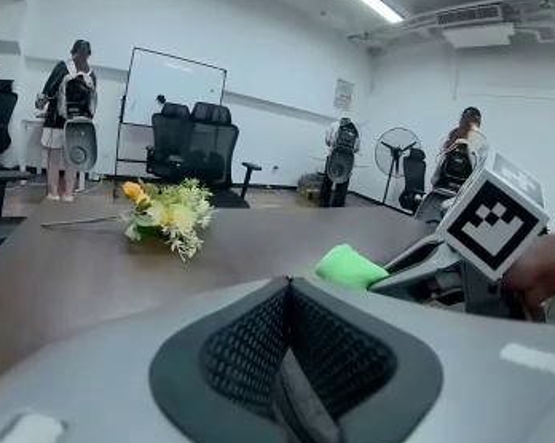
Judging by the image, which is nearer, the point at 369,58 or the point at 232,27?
the point at 232,27

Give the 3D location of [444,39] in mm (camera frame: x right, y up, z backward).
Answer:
(2789, 2858, -2690)

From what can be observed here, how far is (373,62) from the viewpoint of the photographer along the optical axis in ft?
12.966

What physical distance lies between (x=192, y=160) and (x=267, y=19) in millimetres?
2728

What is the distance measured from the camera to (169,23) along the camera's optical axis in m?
2.253

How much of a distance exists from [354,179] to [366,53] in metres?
2.615

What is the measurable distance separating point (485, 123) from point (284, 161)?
3.220 meters

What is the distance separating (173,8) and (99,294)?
3537 millimetres

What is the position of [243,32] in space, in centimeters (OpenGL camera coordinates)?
(-52.4, 264.6, -271.9)

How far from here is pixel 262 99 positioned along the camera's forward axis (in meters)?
3.312

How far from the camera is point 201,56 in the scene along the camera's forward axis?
104.08 inches

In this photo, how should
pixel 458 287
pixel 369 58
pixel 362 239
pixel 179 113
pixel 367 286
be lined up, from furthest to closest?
pixel 369 58 → pixel 179 113 → pixel 362 239 → pixel 367 286 → pixel 458 287

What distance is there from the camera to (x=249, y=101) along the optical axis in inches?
129.09

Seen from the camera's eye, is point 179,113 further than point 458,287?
Yes

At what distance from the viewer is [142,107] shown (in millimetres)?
2374

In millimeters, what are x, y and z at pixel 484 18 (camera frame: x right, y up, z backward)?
(2489, 2245, -1605)

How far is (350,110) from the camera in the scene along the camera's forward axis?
417.3cm

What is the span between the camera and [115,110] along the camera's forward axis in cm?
251.7

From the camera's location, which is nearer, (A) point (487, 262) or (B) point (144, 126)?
(A) point (487, 262)

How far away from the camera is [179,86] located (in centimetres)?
247.3

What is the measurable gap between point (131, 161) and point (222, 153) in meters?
1.533

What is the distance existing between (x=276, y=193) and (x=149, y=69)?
263.1 cm

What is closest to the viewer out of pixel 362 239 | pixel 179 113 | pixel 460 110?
pixel 362 239
